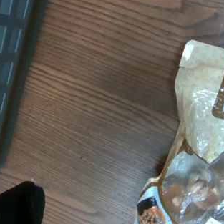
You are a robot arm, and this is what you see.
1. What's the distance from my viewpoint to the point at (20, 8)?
24.2 centimeters
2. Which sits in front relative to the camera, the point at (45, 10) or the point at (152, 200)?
The point at (152, 200)
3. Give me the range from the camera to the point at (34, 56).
31.3 centimeters
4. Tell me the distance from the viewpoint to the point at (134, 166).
29.2 centimeters
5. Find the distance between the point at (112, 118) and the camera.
29.0 centimeters
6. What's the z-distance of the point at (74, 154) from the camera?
32.1 centimeters
